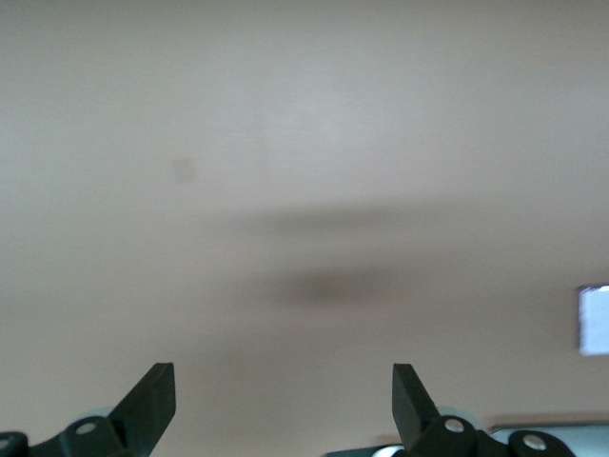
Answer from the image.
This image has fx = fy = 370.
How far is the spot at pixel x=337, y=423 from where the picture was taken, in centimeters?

50cm

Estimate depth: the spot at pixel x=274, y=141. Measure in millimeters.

429mm

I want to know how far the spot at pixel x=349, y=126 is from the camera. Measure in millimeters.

423mm

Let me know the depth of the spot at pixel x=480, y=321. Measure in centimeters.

46cm

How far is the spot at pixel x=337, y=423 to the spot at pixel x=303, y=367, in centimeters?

9cm

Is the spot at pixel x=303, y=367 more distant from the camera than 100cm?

nope

